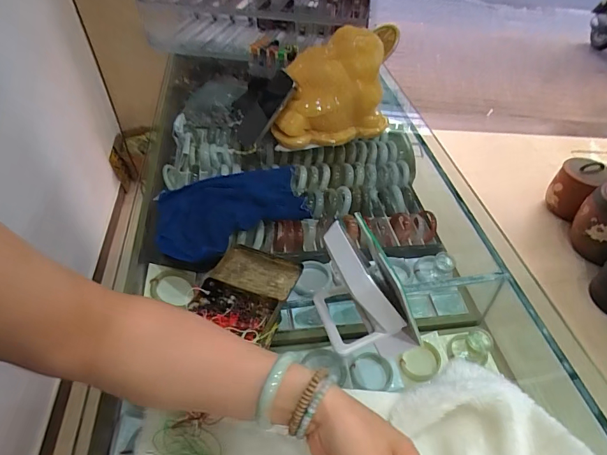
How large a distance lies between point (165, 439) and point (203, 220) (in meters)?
0.323

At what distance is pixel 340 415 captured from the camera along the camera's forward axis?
1.023 ft

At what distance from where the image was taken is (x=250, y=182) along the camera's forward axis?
70.5cm

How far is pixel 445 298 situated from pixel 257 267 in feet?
1.134

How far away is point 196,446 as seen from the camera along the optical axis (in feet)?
1.324

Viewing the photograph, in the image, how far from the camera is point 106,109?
1.830 m

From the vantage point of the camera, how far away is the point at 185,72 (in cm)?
110.7

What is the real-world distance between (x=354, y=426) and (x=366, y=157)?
2.331 feet

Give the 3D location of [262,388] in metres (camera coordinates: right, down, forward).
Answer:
(-0.034, 0.134, 0.333)

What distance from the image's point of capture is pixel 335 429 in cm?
31.0

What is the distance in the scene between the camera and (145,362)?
330 mm

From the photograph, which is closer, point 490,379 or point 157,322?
point 157,322

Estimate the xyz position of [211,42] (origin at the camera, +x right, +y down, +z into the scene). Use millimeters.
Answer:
(-287, -581, 1262)

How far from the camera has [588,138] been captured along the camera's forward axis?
229.9 cm

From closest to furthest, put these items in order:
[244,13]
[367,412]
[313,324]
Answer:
[367,412] < [313,324] < [244,13]

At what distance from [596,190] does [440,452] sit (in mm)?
1693

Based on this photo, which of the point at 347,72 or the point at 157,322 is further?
the point at 347,72

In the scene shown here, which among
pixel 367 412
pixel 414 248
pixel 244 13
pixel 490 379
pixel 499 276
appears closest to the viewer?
pixel 367 412

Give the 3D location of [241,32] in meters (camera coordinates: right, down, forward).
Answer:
(-0.173, -0.549, 1.126)

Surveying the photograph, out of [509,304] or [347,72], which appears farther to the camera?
[347,72]

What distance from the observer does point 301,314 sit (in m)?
0.637

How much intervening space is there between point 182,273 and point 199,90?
60.5 cm

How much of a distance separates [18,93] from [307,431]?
1.388 m
